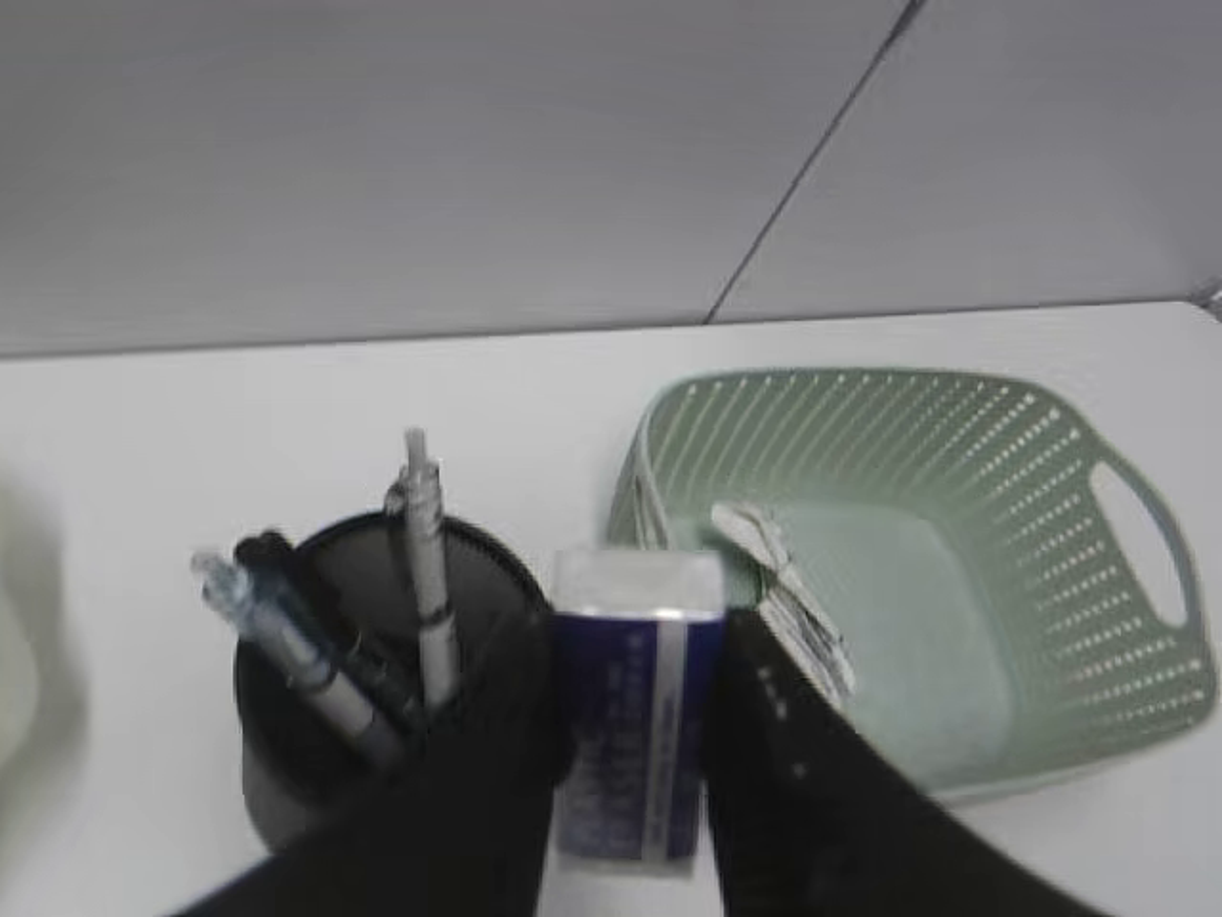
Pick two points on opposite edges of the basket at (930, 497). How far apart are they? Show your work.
Actual size ≈ 20.0 cm
Edges: (718, 376), (1171, 736)
Size in the image = √((1171 - 718)² + (736 - 376)²) = 579 px
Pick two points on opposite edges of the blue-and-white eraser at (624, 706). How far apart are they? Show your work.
Actual size ≈ 1.6 cm
Edges: (566, 706), (703, 706)
Size in the image = 703 - 566 = 137 px
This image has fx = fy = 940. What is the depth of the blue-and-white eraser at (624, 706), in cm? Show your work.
Depth = focal length · actual size / size in the image = 940 · 1.6 / 137 = 11.0 cm
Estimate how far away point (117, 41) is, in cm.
26.6
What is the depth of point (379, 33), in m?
0.29
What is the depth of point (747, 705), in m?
0.09
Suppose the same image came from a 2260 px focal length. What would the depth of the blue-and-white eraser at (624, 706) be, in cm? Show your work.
Depth = focal length · actual size / size in the image = 2260 · 1.6 / 137 = 26.4 cm
